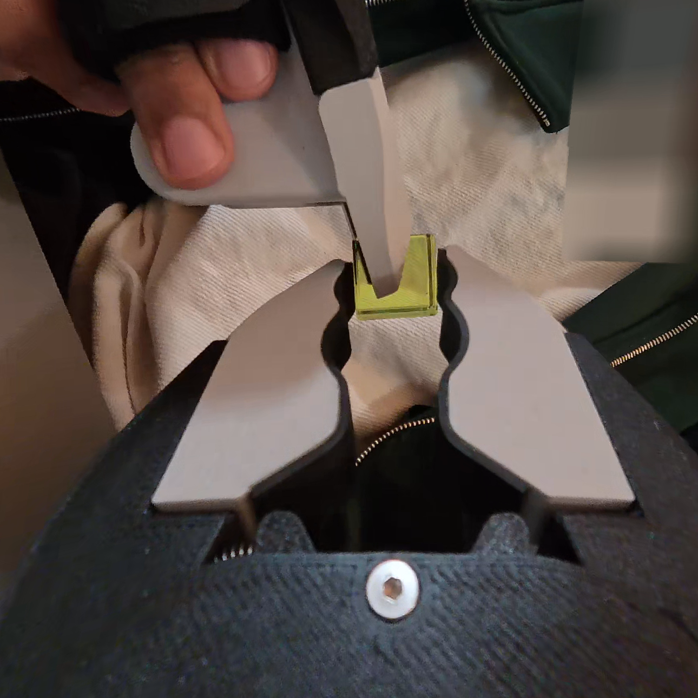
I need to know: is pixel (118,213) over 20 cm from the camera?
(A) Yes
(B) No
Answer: A
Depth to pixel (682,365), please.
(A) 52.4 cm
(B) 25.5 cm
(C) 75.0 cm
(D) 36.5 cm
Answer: B
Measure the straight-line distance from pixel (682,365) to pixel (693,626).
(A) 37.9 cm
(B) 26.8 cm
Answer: B
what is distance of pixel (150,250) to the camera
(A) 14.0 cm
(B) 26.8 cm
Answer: B
